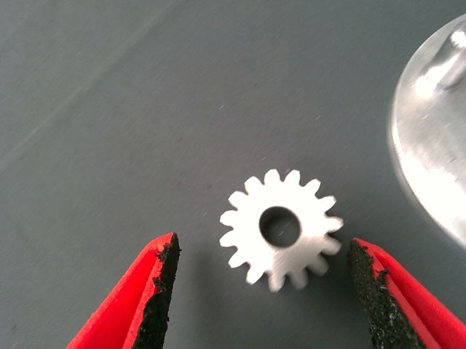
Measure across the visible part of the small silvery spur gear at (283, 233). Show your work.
Physical span: about 3.7 cm
Edge pixels: (246, 193), (321, 274)
Span in pixels = sqrt((321 - 246)^2 + (274 - 193)^2) = 110 px
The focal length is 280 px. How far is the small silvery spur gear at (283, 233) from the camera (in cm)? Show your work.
Depth = focal length * physical span / span in pixels = 280 * 3.7 / 110 = 9.4 cm
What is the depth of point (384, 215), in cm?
11.8
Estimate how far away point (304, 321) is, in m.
0.110
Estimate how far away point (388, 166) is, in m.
0.123
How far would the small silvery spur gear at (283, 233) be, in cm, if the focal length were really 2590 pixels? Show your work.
Depth = focal length * physical span / span in pixels = 2590 * 3.7 / 110 = 87.1 cm
